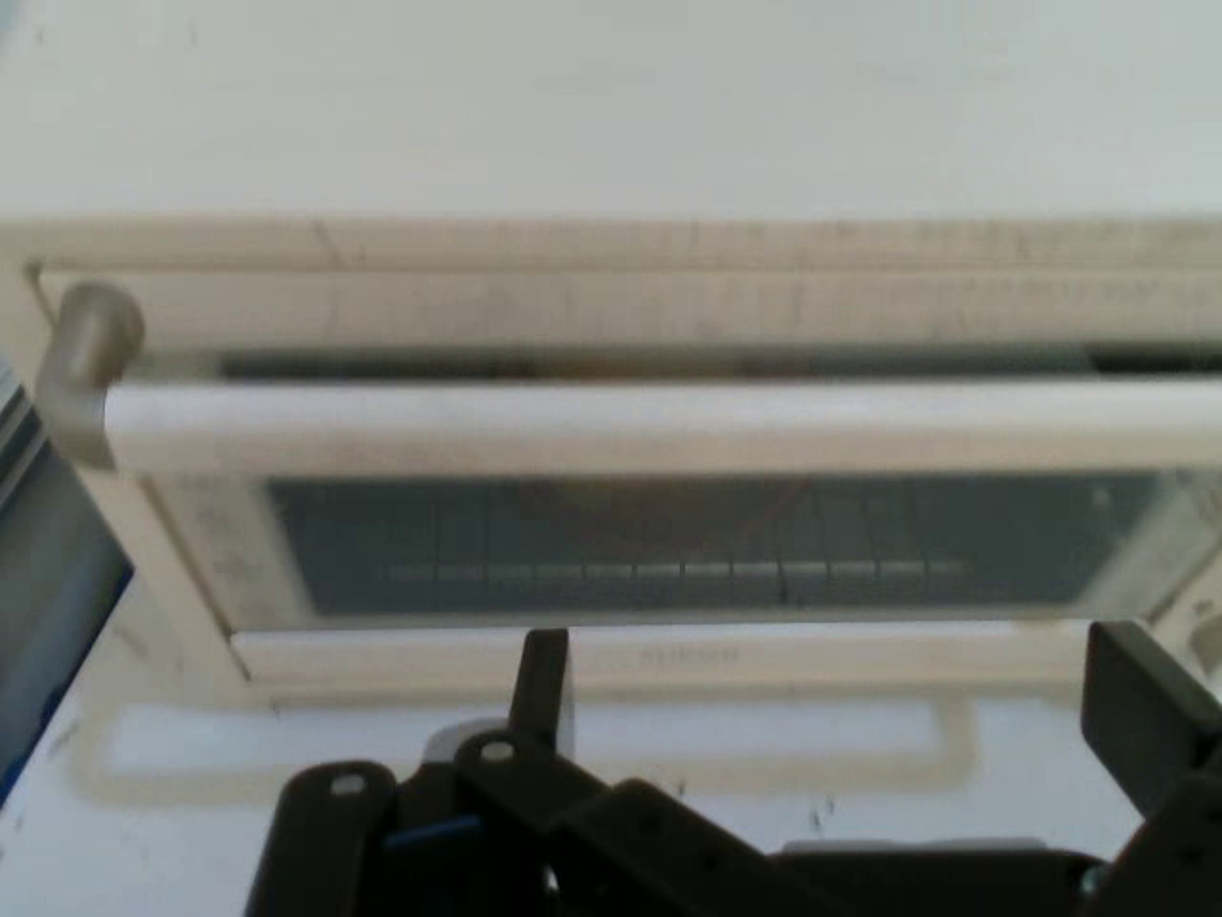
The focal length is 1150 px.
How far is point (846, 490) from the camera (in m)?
0.43
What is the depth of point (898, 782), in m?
0.54
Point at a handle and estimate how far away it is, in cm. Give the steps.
Position in the image: (650, 425)
Edge pixels: (43, 372), (1160, 468)
Size in pixels = √((1160 − 43)² + (468 − 372)²) = 1121 px
Real size ≈ 29.2 cm
Distance from the camera = focal length × real size / size in pixels = 1150 × 29.2 / 1121 = 30.0 cm
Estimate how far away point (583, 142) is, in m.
0.32
